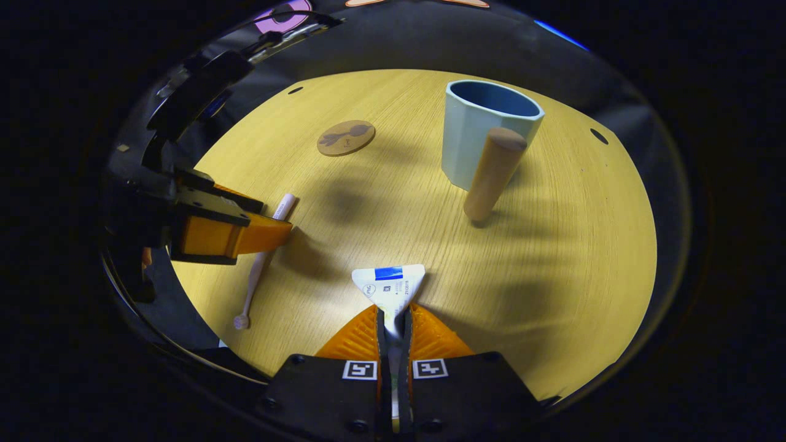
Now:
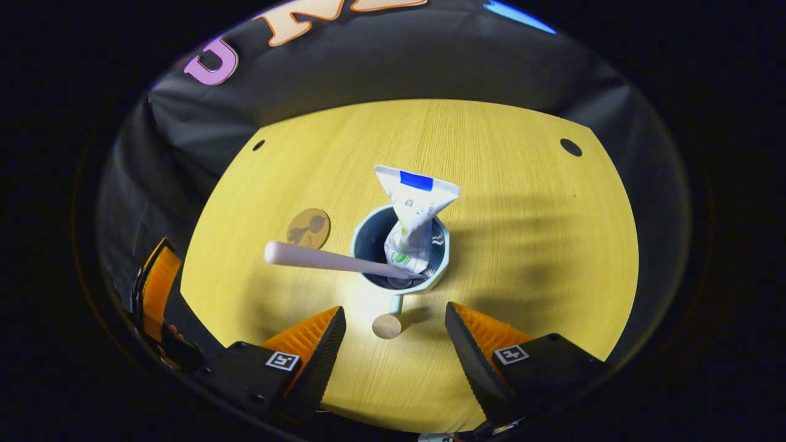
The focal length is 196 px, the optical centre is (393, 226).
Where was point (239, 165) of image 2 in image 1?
[269, 104]
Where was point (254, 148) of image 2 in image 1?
[290, 92]
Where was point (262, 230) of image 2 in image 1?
[284, 144]
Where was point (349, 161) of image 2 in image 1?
[398, 98]
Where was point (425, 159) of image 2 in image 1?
hidden
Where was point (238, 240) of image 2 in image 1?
[249, 158]
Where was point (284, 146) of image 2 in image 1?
[321, 91]
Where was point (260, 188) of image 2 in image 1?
[291, 116]
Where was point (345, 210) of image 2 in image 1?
[392, 126]
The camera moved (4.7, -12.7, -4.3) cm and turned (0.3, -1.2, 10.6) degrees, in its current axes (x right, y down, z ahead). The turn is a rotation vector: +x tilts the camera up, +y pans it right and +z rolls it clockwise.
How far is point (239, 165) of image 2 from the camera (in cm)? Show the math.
Same point in image 1: (269, 104)
Lens distortion: too large to triangulate
Depth by eye ≈ 47.6 cm
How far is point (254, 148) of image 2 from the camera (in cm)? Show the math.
Same point in image 1: (290, 92)
Lens distortion: too large to triangulate
Depth by eye ≈ 49.3 cm
